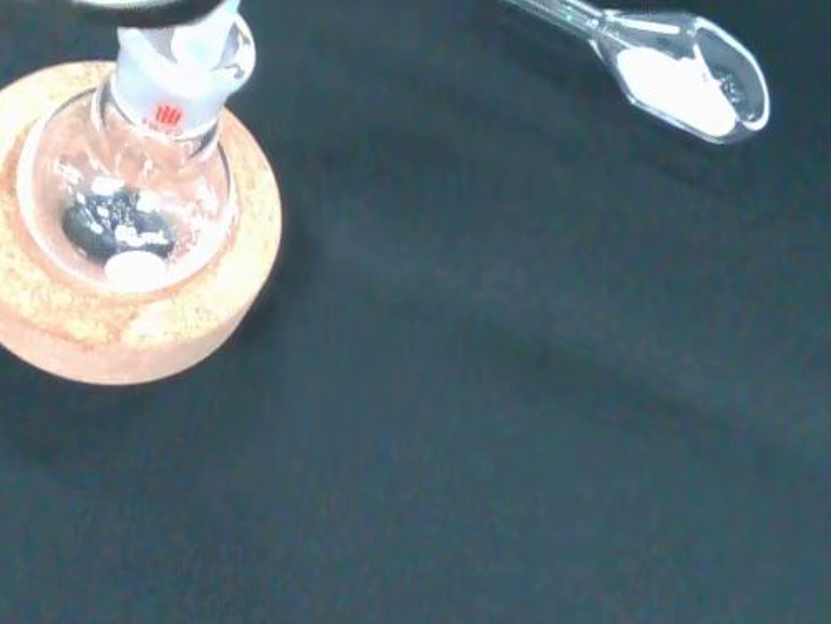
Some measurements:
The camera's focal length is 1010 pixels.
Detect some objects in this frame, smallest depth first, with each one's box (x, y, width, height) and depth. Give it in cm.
1. clear glass piece: [18, 80, 216, 214], 23.5 cm
2. white powder: [615, 48, 121, 90], 36.5 cm

